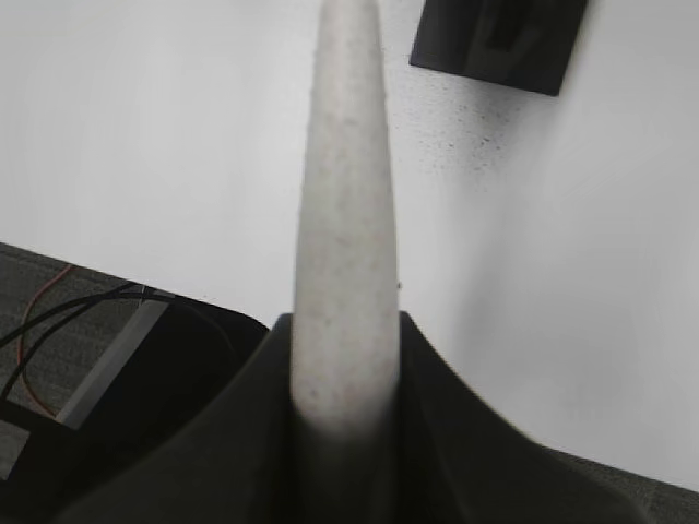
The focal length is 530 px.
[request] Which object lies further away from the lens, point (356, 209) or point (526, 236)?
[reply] Point (526, 236).
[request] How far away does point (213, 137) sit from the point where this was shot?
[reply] About 31.1 cm.
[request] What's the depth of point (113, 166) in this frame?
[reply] About 32.4 cm.
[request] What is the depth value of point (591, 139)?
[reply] About 27.8 cm.
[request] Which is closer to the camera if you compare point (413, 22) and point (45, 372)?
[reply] Point (413, 22).
